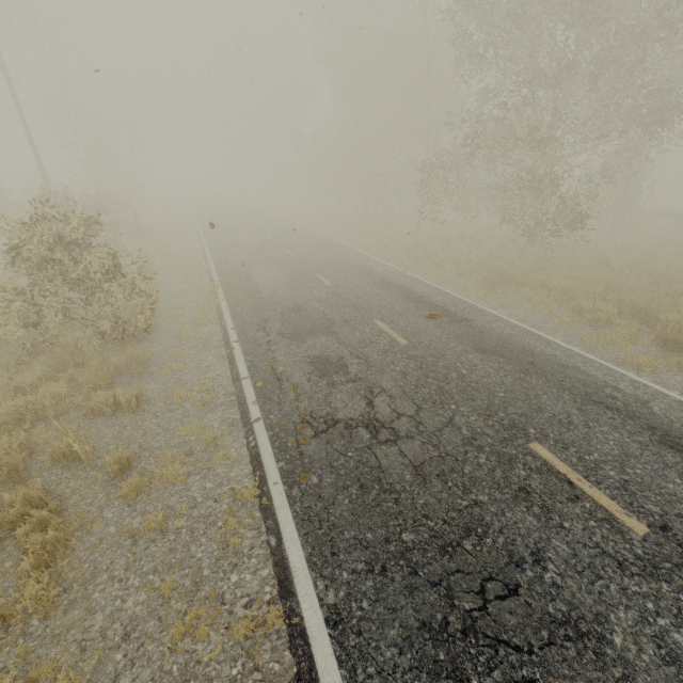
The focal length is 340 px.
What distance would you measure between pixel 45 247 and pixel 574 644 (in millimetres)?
10808

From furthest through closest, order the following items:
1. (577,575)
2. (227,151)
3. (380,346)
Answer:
(227,151), (380,346), (577,575)

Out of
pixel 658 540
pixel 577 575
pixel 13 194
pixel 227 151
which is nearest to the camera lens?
pixel 577 575

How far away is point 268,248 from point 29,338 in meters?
11.1

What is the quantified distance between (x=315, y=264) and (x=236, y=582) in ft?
41.1

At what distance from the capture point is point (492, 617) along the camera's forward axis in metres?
3.12

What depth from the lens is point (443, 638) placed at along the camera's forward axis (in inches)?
118

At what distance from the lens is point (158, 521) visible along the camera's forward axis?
414 cm

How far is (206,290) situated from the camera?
1226 centimetres

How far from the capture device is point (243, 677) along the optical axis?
292 centimetres

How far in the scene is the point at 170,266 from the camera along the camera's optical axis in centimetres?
1556

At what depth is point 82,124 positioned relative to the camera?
30.3 meters

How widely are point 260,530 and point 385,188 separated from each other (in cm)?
2584

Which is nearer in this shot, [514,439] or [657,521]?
[657,521]

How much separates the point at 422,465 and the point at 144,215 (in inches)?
1377

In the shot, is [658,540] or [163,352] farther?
[163,352]

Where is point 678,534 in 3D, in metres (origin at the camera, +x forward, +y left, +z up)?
(3.77, -3.72, -2.13)

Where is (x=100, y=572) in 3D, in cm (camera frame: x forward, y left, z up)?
(371, 261, -251)

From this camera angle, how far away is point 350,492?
14.3ft

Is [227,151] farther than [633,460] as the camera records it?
Yes

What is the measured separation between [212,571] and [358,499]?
1772mm

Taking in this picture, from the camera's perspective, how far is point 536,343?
812cm

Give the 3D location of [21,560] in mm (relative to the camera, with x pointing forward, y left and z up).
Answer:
(3824, 3579, -2456)
